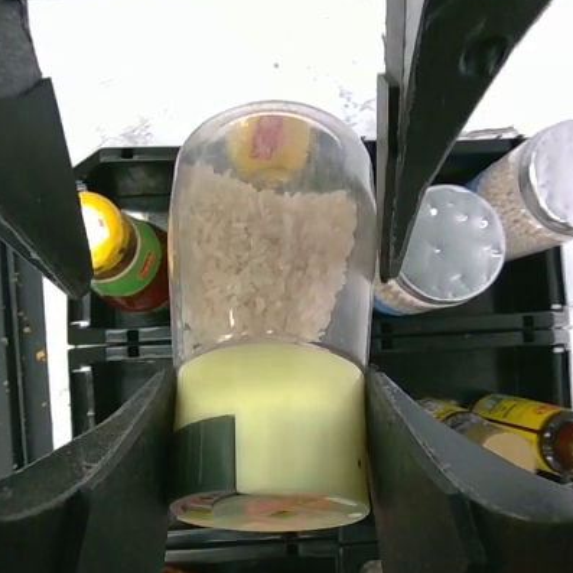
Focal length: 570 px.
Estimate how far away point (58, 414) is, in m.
0.414
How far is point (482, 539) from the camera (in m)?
0.059
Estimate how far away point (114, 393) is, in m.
0.405
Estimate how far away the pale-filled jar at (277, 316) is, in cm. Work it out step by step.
Real size ≈ 5.1 cm
Opposite edges: (172, 316), (370, 316)
Size in pixels = 370 − 172 = 198 px
Depth = focal length × real size ÷ size in pixels = 570 × 5.1 ÷ 198 = 14.7 cm
